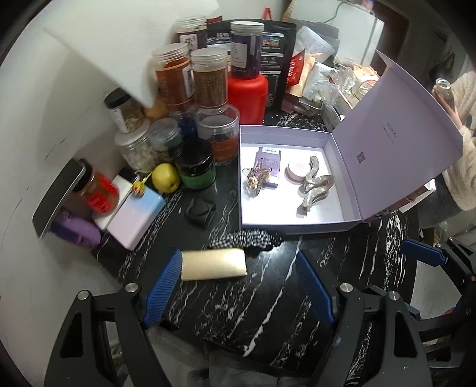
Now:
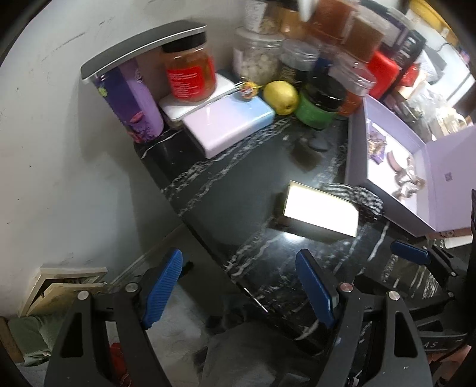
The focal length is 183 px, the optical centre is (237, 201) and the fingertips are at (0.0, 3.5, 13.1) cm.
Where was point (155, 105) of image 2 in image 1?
[87, 223]
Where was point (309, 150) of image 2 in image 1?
[194, 217]
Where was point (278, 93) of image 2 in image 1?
[159, 179]
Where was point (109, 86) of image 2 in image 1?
[55, 230]
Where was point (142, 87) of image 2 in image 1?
[72, 221]
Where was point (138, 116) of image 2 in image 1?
[80, 239]
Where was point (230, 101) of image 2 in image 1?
[130, 202]
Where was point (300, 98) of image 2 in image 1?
[178, 173]
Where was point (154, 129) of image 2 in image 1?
[95, 239]
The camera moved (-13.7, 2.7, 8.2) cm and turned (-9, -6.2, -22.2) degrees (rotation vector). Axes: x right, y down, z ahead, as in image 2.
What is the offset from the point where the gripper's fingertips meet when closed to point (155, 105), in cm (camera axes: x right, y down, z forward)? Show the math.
In image 1: (87, 223)
Lens distortion: too large to triangulate
Depth by eye ~ 20.6 cm
Right of the camera ~ -11.2 cm
Down from the camera ~ -13.1 cm
Offset = (right, down, depth) - fingertips = (-11.2, -13.1, 20.6) - (0.0, 3.5, 13.1) = (-11.2, -16.6, 7.5) cm
Is that point where the fingertips would close? no
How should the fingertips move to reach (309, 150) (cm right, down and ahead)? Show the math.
In image 1: (194, 217)
Lens distortion: too large to triangulate
Depth by eye ~ 23.0 cm
Right of the camera ~ 9.9 cm
Down from the camera ~ -7.1 cm
Offset = (right, down, depth) - fingertips = (9.9, -7.1, 23.0) - (0.0, 3.5, 13.1) = (9.9, -10.6, 9.9) cm
Is that point where the fingertips would close? no
